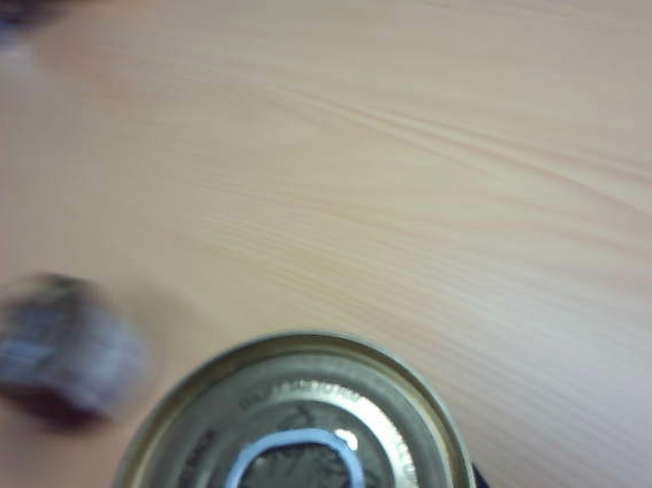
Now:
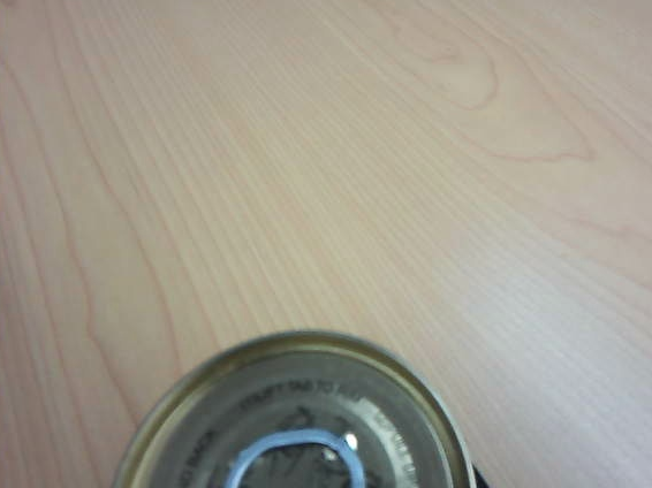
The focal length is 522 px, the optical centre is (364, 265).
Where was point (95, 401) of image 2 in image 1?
out of view
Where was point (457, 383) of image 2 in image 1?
[192, 272]
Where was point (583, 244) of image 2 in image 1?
[273, 175]
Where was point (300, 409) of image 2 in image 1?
moved
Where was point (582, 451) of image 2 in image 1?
[261, 272]
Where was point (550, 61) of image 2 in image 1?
[264, 89]
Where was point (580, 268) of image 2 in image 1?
[270, 187]
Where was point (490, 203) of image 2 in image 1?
[219, 177]
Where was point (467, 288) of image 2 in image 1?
[201, 224]
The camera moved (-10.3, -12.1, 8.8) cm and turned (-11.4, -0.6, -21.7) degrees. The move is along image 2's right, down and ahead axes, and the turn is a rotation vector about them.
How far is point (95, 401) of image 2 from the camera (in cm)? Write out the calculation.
Same point in image 1: out of view, so can't triangulate
Estimated depth ~ 17.9 cm
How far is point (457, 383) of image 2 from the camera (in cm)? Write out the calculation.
Same point in image 1: (192, 272)
Lens distortion: small
With the camera's turn undone = (192, 272) rotated by (11.4, 0.6, 21.7) degrees = (223, 104)
Disparity in y = 104 - 383 = -279 px
Pixels from centre = 104 - 265 = -161 px
Depth = (focal length * move down - pixels from centre * move ahead) / disparity = (522 * (-12.1) - (-161) * 8.8) / (-279) = (-6316.2 - (-1416.8)) / (-279) = -4899.4 / (-279) = 17.6 cm
